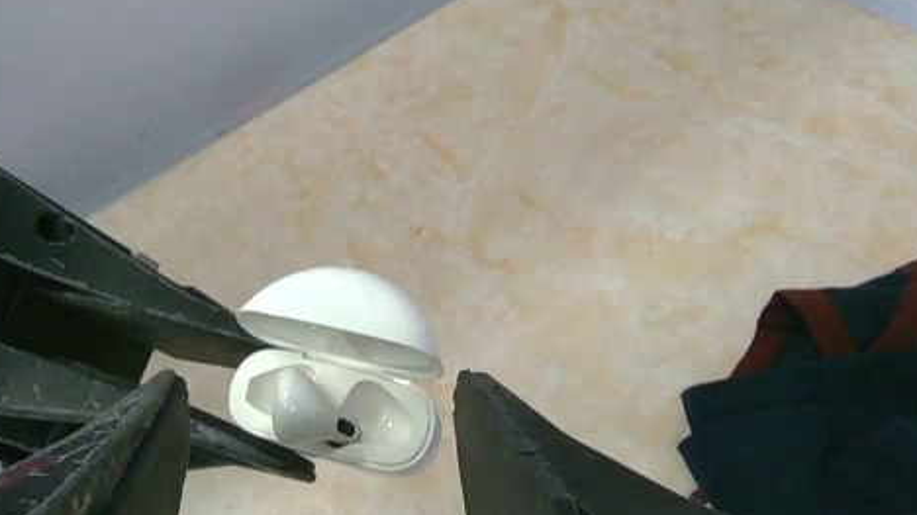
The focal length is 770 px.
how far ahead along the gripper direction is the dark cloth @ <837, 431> Still 10.3 cm.
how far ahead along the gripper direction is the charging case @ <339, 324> Still 1.4 cm.
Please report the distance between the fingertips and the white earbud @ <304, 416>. Something like 1.6 cm.
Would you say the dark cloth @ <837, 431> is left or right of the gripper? Right!
